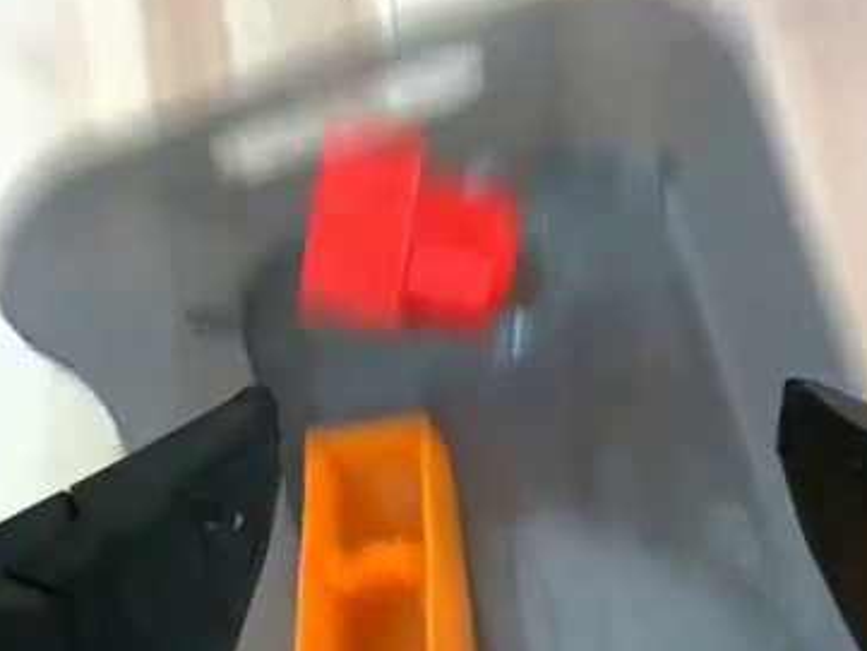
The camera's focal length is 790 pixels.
Is the width of the red brick at (409, 229) greater than 88 mm? Format: JSON
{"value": false}

To land on the red brick at (409, 229), should the orange brick at (385, 575) move up or down on screen? Format: JSON
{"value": "up"}

